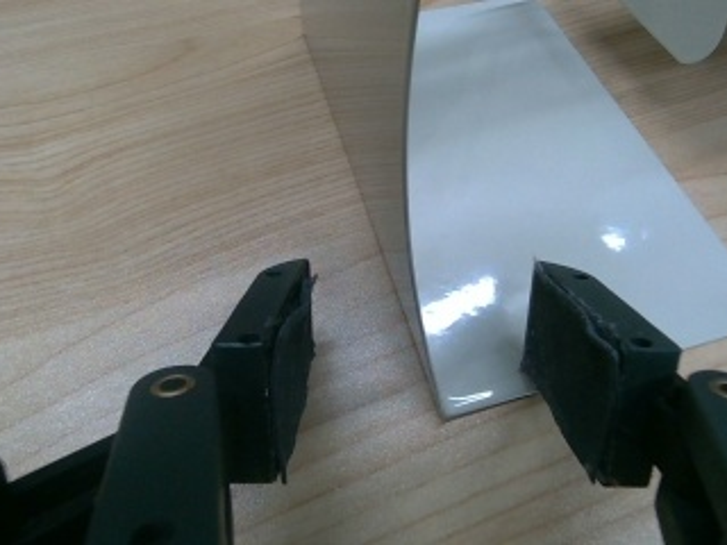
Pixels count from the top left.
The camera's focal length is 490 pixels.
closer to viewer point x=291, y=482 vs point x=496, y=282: point x=291, y=482
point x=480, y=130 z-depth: 14.6 cm
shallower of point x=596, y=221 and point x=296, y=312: point x=296, y=312
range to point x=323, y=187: 13.4 cm
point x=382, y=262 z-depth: 12.2 cm
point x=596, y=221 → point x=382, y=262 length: 5.8 cm
